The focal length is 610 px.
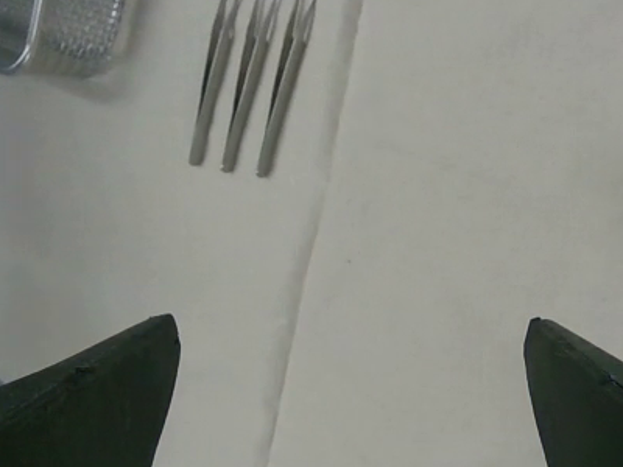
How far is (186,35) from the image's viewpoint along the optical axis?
41.1 centimetres

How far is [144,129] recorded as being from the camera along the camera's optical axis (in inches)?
17.13

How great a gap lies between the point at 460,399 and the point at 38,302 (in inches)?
14.13

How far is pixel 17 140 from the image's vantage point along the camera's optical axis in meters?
0.520

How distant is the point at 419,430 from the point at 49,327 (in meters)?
0.323

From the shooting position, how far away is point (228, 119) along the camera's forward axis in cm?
39.2

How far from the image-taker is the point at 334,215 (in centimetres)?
34.9

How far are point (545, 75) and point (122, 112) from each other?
29.4cm

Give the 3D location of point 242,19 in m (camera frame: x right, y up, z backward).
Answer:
(-0.042, 0.131, -0.385)

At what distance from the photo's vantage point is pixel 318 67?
1.160 ft

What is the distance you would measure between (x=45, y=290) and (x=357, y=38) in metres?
0.325

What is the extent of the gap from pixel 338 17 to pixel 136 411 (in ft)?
0.897

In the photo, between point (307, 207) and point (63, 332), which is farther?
point (63, 332)

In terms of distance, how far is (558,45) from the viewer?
0.278 metres

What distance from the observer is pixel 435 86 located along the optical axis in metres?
0.313

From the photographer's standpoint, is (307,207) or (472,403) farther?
(307,207)

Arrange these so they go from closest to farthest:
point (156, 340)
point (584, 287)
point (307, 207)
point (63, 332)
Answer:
point (156, 340) → point (584, 287) → point (307, 207) → point (63, 332)

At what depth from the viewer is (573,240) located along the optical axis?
0.899 feet

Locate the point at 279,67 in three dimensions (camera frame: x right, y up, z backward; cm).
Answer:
(-1.8, 9.6, -36.3)

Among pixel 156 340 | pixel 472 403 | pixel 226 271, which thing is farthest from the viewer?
pixel 226 271

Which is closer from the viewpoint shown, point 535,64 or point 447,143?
point 535,64

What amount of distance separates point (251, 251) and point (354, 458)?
13.8cm

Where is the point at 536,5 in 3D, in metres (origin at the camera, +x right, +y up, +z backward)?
(0.106, 0.108, -0.283)
